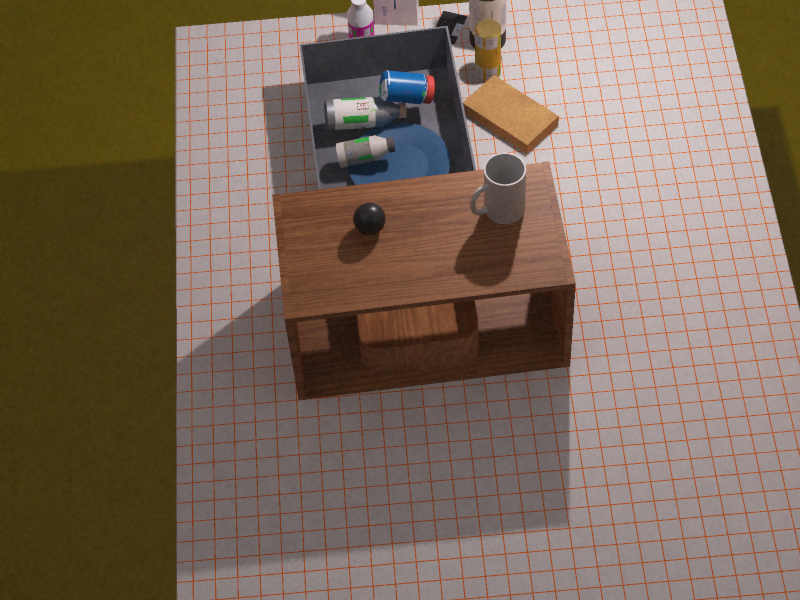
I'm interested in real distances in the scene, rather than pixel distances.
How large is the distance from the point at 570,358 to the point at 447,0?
165.5 centimetres

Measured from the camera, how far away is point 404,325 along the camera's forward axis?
10.645ft

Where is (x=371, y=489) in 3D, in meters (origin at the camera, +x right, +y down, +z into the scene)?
(-0.050, 0.332, 3.071)

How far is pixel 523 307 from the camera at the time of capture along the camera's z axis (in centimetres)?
326.0

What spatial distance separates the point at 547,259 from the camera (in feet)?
9.878

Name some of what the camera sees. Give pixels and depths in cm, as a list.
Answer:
- can (487, 49): 351.5 cm
- box (510, 114): 350.6 cm

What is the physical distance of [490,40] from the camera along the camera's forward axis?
349.4 centimetres

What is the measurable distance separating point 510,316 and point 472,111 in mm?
496

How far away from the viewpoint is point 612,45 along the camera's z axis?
363.8 cm

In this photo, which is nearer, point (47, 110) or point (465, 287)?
point (465, 287)

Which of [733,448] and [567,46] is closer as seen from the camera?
[733,448]

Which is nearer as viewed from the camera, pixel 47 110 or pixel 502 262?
pixel 502 262

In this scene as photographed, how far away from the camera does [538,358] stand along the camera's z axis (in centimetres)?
319.4

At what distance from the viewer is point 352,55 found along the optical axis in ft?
11.667

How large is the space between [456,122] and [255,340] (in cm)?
64.0

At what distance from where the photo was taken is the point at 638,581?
294.9cm

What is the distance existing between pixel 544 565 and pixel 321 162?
97.6 centimetres

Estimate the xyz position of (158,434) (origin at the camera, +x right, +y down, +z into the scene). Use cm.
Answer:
(-53.1, 29.6, 385.3)
